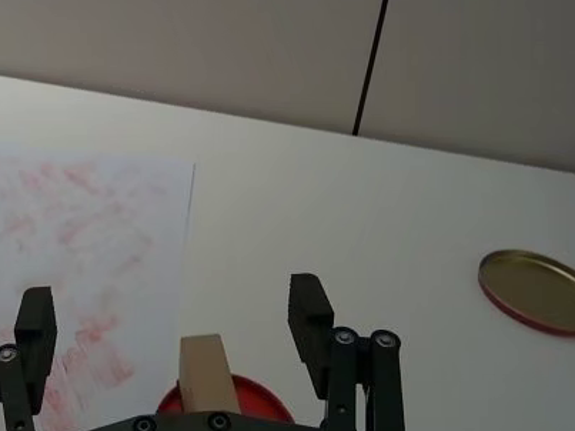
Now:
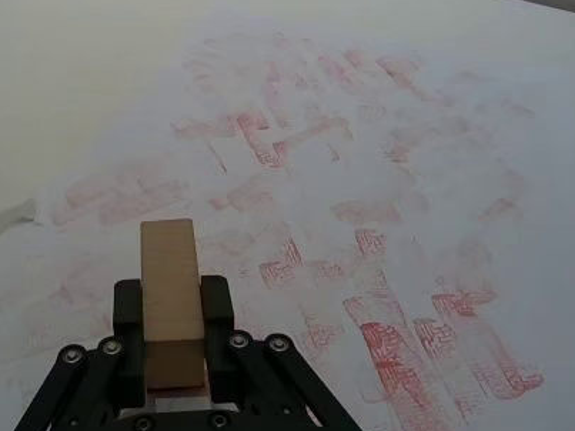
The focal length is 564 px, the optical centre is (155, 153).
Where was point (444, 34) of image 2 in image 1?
[115, 142]
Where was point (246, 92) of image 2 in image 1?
out of view
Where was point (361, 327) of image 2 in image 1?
hidden
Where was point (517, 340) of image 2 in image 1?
[125, 349]
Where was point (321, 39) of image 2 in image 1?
[24, 157]
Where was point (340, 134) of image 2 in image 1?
[27, 230]
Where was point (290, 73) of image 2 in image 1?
out of view
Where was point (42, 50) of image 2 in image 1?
out of view
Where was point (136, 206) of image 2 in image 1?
out of view
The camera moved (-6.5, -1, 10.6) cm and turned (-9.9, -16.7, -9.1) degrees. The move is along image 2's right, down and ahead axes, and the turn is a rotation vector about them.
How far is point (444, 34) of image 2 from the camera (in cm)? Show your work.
Match in image 1: (115, 142)
Lens distortion: small
Corrected for the turn = (115, 142) rotated by (9.9, 16.7, 9.1) degrees = (293, 48)
Disparity in x = 293 - 444 = -151 px
Pixels from centre = 293 - 155 = 138 px
Depth = (focal length × move right - pixels from centre × move ahead) / disparity = (564 × (-6.5) - 138 × 10.6) / (-151) = (-3666 - 1462.8) / (-151) = -5128.8 / (-151) = 34.0 cm
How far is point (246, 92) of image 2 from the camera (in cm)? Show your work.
Match in image 1: out of view, so can't triangulate
Estimated depth ≈ 29.7 cm
